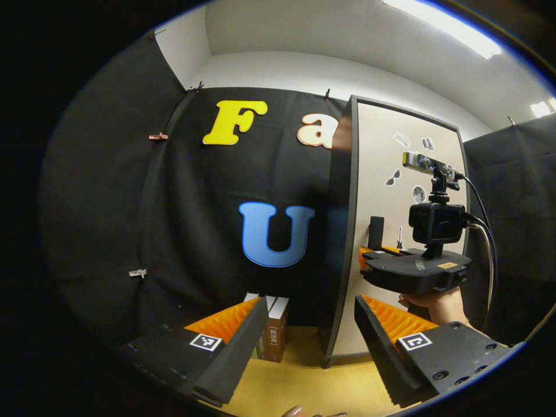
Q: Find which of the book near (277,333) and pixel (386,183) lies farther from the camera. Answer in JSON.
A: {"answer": "book near (277,333)"}
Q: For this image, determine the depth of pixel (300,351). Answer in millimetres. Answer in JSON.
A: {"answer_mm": 508}
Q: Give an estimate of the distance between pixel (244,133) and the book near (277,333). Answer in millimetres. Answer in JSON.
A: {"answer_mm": 924}
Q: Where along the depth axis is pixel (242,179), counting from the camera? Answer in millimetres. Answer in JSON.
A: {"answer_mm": 811}
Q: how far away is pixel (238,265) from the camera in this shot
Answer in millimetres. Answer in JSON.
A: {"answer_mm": 790}
